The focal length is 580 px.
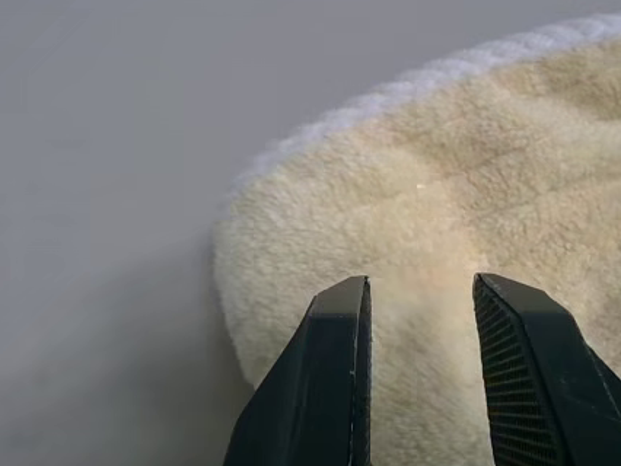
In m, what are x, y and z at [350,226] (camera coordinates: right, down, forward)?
(0.010, -0.002, 0.135)

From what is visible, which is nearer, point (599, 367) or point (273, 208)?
point (599, 367)

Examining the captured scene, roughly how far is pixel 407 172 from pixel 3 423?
0.379 feet

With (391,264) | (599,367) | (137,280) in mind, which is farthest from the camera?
(137,280)

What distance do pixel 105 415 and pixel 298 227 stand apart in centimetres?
6.6

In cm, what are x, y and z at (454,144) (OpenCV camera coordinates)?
(3.6, -2.2, 14.2)

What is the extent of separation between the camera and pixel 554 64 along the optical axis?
0.463ft

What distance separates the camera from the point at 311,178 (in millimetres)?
137

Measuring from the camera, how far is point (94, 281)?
0.574 feet

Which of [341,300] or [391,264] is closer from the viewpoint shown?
[341,300]

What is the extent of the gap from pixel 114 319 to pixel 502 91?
0.394ft

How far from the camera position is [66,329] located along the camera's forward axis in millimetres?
164

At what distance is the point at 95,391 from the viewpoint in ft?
0.49

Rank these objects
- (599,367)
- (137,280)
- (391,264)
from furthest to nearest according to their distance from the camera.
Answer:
(137,280), (391,264), (599,367)

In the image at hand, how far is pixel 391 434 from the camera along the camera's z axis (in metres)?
0.10

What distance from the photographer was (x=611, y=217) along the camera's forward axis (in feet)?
0.48

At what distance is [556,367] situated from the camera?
0.07 metres

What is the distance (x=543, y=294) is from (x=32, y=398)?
127 millimetres

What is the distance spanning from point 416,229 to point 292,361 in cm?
7.2

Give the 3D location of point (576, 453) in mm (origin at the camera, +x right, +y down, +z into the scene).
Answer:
(28, 23, 57)

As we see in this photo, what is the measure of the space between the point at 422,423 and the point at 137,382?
0.08 meters

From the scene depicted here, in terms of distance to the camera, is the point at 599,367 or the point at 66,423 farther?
the point at 66,423

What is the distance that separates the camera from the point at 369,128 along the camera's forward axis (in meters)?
0.14
